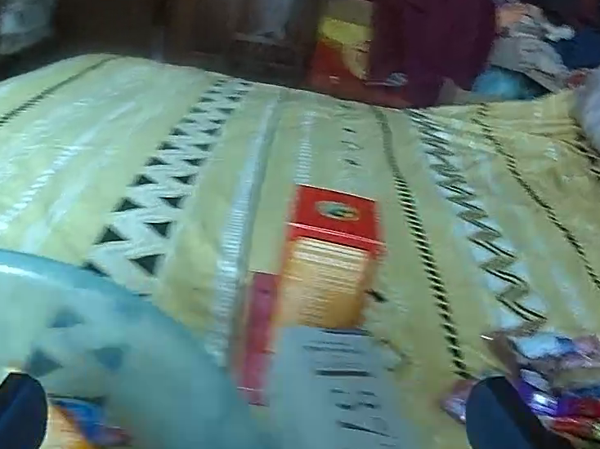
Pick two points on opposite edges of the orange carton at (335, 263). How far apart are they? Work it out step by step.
Physical size ≈ 7.1 cm
Edge pixels: (283, 255), (374, 270)
Size in the image = √((374 − 283)² + (270 − 255)²) = 92 px
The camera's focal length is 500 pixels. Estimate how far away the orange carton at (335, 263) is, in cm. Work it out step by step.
Depth = focal length × physical size / size in the image = 500 × 7.1 / 92 = 38.6 cm
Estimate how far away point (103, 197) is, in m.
0.632
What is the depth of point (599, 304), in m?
0.615
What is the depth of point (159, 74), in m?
1.173
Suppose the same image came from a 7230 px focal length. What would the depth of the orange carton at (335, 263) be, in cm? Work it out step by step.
Depth = focal length × physical size / size in the image = 7230 × 7.1 / 92 = 558.0 cm
